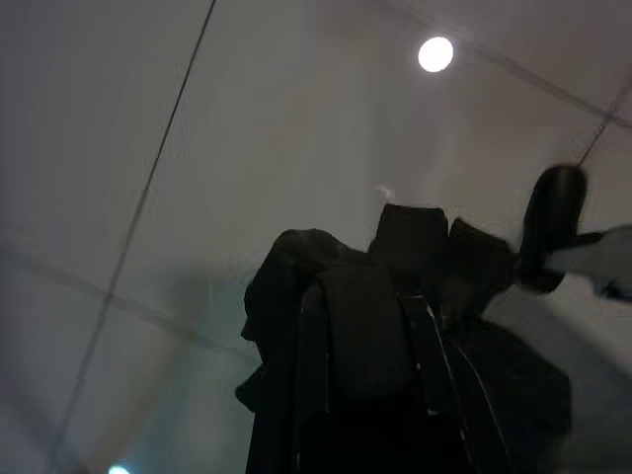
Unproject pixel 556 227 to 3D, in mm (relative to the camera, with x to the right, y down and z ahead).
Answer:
(316, -10, 530)

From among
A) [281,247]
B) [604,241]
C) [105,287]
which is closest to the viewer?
[281,247]

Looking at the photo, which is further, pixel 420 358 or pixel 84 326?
pixel 84 326

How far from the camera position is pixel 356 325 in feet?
0.276

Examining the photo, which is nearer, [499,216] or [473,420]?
[473,420]

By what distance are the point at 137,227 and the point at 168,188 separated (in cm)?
7.8

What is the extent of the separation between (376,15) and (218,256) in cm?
39.0

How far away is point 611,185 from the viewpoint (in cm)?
54.0

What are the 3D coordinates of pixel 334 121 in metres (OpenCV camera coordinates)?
(0.020, -0.153, 0.538)

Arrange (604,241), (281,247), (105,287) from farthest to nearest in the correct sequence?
(105,287) > (604,241) > (281,247)

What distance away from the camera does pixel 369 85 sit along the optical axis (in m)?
0.522

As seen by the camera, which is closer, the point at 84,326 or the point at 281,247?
the point at 281,247

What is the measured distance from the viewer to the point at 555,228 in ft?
1.740

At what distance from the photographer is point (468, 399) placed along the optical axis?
71 mm

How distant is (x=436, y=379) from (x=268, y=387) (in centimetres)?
3.1

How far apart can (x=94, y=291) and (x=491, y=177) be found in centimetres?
61.2

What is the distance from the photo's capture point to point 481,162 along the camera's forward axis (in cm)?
53.2

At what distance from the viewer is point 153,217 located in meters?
0.588

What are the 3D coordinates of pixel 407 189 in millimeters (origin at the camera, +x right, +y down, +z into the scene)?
(119, -62, 541)

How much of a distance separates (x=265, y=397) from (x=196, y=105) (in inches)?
21.59

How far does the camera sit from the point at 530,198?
21.60 inches

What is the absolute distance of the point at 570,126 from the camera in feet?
1.722

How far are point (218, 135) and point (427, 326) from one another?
527 mm
